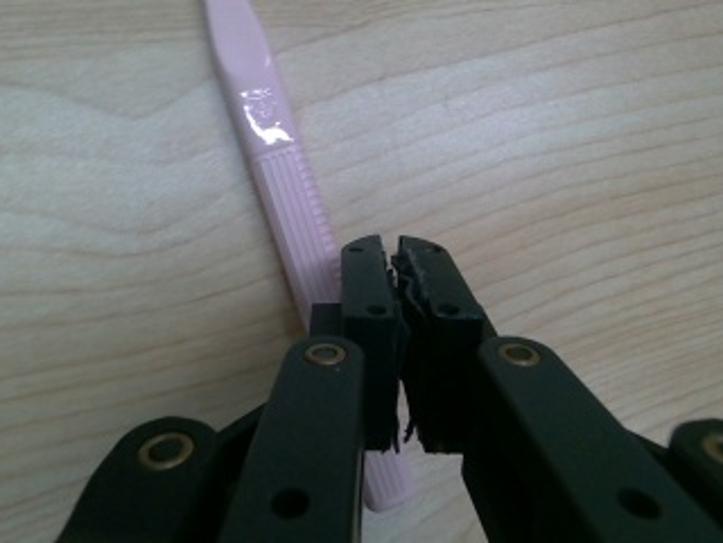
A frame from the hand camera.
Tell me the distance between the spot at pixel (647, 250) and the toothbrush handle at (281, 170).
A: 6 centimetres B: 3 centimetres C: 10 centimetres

C: 10 centimetres

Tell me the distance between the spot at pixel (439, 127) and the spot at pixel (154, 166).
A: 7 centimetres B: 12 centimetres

A: 7 centimetres

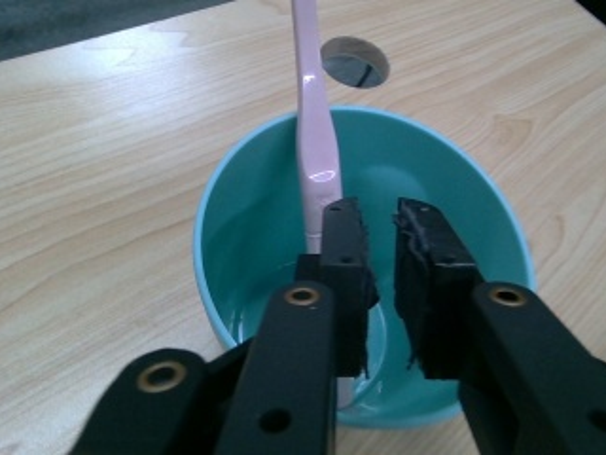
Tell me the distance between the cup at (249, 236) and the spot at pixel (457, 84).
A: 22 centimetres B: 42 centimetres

A: 22 centimetres

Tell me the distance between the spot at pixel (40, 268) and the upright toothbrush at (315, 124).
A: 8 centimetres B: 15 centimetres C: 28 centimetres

B: 15 centimetres

